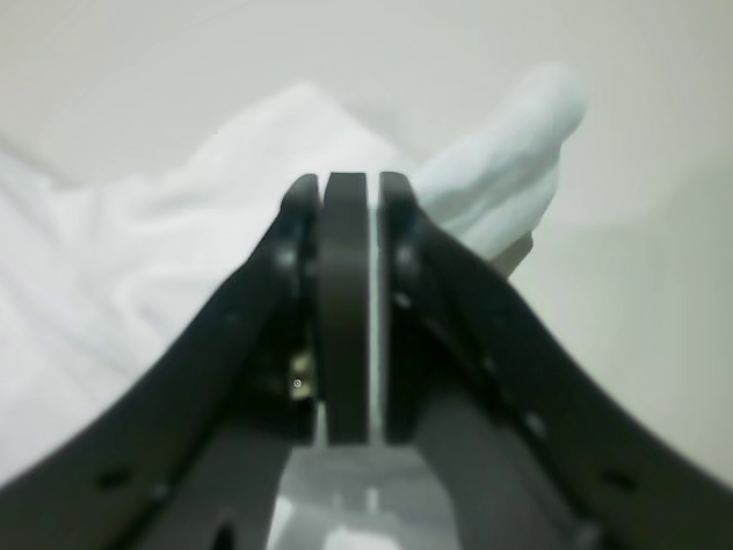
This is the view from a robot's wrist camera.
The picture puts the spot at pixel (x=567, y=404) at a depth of 66 mm.
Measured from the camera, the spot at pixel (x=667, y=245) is 223 mm away.
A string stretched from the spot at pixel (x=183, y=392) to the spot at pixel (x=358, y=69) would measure 214 mm.
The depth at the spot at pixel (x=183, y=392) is 71 mm.
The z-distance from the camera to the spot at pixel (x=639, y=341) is 214 mm.
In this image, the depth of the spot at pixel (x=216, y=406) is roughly 69 mm.
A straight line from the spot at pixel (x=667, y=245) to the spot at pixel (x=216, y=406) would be 200 mm long.
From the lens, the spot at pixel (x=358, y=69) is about 260 mm away.
